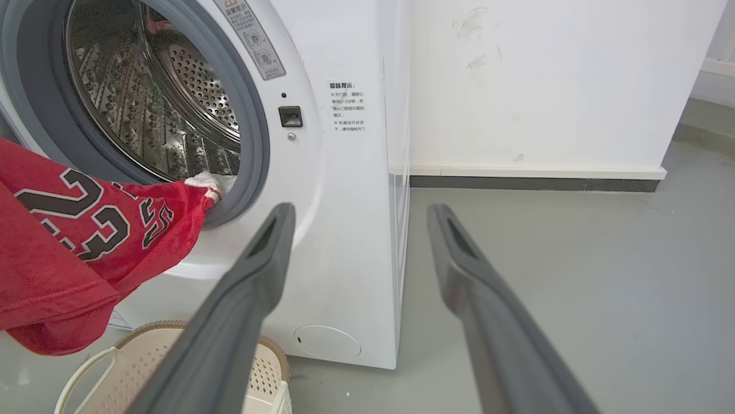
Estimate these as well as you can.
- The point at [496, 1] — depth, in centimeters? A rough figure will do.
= 74
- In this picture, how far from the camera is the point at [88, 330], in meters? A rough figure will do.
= 0.27
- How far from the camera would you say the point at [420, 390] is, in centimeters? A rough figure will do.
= 58
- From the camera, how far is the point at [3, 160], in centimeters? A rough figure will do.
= 24
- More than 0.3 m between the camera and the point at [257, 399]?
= yes
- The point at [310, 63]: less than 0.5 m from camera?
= yes
